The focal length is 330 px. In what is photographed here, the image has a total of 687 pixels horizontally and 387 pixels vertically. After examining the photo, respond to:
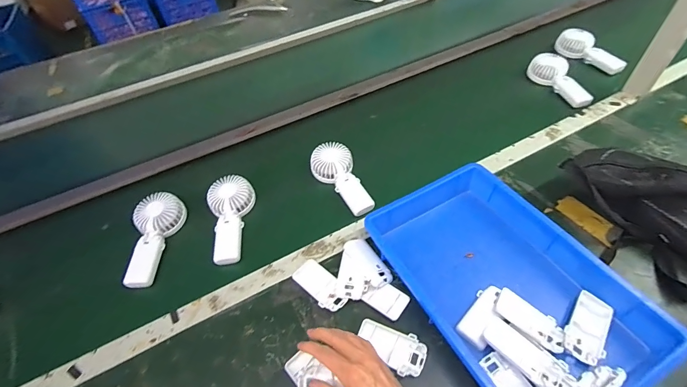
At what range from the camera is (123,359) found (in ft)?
1.656

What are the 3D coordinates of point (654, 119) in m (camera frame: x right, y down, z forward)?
(0.704, -0.167, 0.758)

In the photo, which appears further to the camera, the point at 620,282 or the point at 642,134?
the point at 642,134

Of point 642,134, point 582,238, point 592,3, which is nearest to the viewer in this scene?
point 582,238

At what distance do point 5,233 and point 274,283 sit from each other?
2.083ft

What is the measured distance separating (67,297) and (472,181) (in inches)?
30.54

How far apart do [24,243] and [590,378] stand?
103.8cm

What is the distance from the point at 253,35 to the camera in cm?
131.0

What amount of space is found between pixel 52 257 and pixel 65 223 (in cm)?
8.6

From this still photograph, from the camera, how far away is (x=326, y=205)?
2.202 ft

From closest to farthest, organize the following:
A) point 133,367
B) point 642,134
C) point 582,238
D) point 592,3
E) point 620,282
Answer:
1. point 620,282
2. point 133,367
3. point 582,238
4. point 642,134
5. point 592,3

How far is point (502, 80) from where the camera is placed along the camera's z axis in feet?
3.094

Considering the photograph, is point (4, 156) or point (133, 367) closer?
point (133, 367)

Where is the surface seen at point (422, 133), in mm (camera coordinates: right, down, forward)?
(182, -138, 773)

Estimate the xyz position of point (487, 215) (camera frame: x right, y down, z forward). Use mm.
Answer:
(254, 39, 591)

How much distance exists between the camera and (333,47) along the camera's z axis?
1.320 metres

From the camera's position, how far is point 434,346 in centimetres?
47.2

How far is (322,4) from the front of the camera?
1.368 m

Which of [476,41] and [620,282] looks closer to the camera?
[620,282]

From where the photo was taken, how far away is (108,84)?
1133 mm

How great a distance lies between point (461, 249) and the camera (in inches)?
22.16

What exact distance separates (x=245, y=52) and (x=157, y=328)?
0.972m

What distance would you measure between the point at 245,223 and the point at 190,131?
66.5cm
